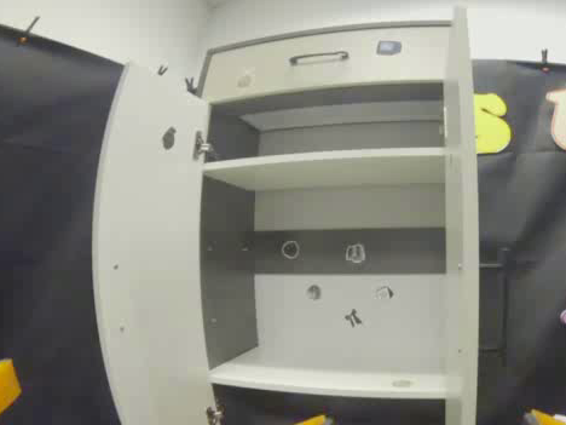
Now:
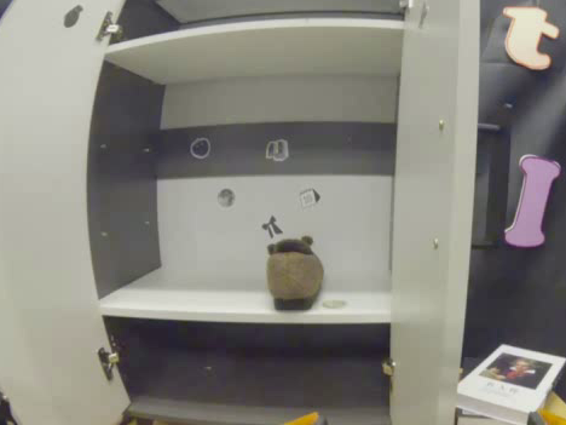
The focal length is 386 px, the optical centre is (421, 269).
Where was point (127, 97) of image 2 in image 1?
[224, 206]
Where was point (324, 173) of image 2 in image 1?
[395, 273]
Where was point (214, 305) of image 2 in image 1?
[304, 382]
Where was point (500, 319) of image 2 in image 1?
[559, 394]
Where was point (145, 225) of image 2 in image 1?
[247, 313]
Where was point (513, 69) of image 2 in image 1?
[561, 156]
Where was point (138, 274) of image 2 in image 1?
[240, 351]
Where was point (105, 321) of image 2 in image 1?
[214, 388]
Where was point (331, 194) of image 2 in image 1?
[402, 291]
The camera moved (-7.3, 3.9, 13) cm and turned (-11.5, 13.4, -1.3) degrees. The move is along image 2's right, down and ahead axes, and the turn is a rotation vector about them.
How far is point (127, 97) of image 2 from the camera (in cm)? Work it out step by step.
Match in image 1: (224, 206)
Lens distortion: too large to triangulate
Estimated depth ≈ 46.2 cm
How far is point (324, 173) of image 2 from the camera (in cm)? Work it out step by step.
Match in image 1: (395, 273)
Lens distortion: too large to triangulate
Estimated depth ≈ 72.4 cm
